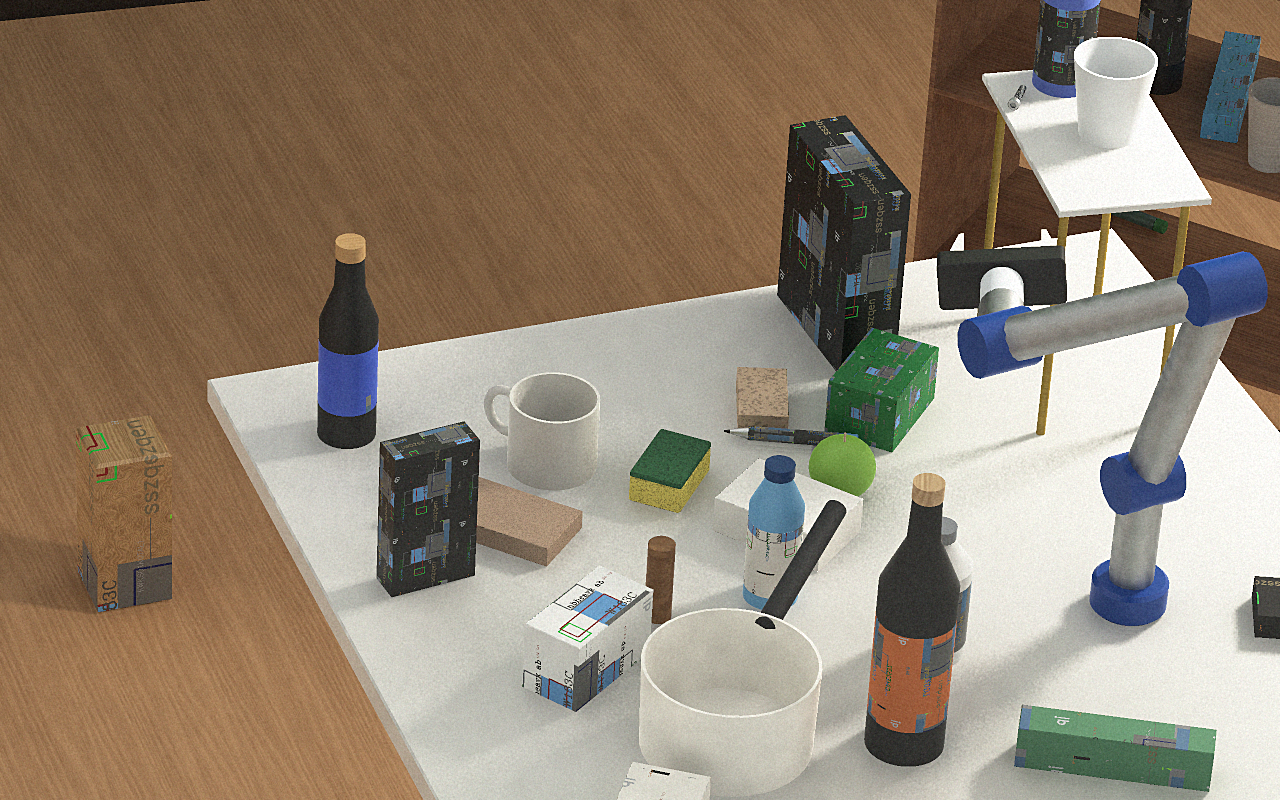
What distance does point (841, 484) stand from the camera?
208.61 inches

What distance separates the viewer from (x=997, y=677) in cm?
510.1

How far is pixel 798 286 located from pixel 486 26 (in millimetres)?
2350

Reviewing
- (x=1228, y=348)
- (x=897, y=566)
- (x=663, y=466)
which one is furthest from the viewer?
(x=1228, y=348)

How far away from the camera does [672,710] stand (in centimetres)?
489.4

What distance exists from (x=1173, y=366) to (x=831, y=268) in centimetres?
60.3

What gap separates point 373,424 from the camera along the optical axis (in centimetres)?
537.2

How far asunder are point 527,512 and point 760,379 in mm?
346

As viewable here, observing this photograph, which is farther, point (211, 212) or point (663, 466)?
point (211, 212)

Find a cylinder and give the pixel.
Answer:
[661,576]

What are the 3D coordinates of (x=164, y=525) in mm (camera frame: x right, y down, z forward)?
(-591, 156, 6565)

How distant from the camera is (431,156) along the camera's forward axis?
7544mm

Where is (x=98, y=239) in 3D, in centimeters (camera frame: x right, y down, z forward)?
(-75.0, -22.2, 732.1)

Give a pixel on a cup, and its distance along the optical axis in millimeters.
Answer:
(1112, 89), 5317 millimeters

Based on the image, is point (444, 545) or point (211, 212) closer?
point (444, 545)

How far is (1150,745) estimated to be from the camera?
4949 mm

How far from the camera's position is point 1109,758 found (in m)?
4.964

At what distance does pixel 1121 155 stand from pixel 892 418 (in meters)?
0.354

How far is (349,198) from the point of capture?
292.93 inches
